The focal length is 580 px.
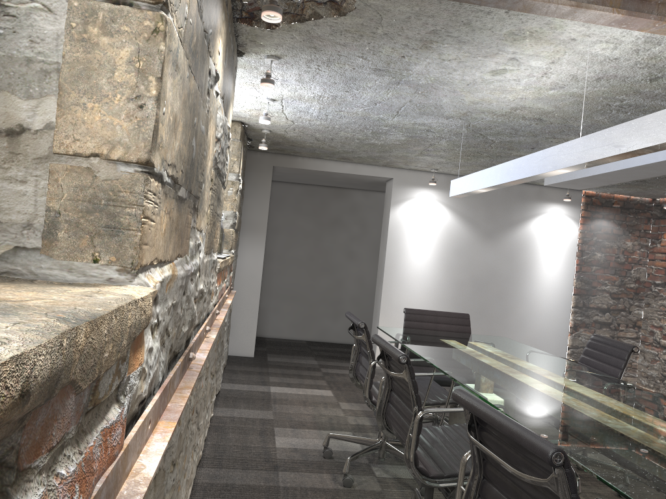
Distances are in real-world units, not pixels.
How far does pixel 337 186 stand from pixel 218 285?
15.1 ft

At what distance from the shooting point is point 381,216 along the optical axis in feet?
24.9

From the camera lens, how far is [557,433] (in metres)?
1.69

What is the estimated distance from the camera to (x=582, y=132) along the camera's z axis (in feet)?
12.8

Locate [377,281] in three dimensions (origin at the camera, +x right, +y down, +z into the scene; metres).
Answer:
(0.50, 0.36, 6.47)

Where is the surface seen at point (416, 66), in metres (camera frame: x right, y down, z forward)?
(0.42, -0.93, 2.92)

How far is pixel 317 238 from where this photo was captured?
7473mm

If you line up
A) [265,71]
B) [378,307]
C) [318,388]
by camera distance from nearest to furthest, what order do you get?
[265,71] → [318,388] → [378,307]

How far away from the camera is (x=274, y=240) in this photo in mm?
7403

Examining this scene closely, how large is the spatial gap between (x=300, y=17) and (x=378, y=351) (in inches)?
170

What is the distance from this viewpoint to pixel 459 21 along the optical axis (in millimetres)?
2327

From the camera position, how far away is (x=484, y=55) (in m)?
2.67

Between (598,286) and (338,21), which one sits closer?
(338,21)

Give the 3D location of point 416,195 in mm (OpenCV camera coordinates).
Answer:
(904, -581, 6240)

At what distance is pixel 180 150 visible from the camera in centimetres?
129

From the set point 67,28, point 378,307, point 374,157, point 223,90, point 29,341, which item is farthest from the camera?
point 378,307

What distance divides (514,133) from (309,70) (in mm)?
1737

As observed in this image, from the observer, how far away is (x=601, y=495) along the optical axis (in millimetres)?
3135

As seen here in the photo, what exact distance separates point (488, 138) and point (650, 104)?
52.9 inches

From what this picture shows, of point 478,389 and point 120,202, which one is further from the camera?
point 478,389

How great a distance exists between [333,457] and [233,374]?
2043mm

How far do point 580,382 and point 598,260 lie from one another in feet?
12.9

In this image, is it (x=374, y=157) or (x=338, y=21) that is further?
(x=374, y=157)
